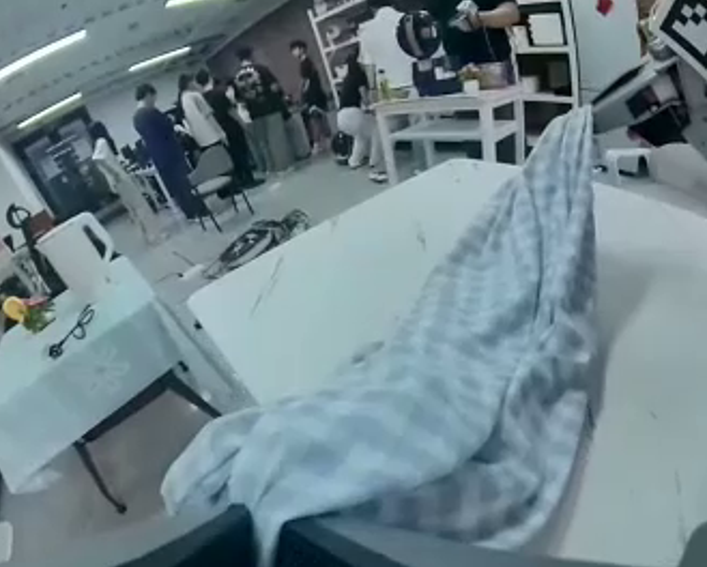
[request] how much further is the spot at pixel (125, 449) than the spot at pixel (89, 301) from the cam
(in cm) Round it. Just the number.
[reply] 24
[request] What's the distance from my viewpoint to the spot at pixel (209, 256) in cm? Round it. Just the number.
[reply] 262
[request] From this vantage point, how far off is the spot at pixel (368, 185) in cm? Round it. Just the number.
[reply] 325
[request] Estimate the camera's range to the spot at pixel (26, 505). (in cm) Round it. Just the number.
[reply] 74
[request] Could you estimate how far the spot at pixel (407, 198) is from the camera in cm? Round it. Just the number.
[reply] 64
[request] what depth is the spot at pixel (310, 114) at
(in cm) Round it. Just the number.
[reply] 475
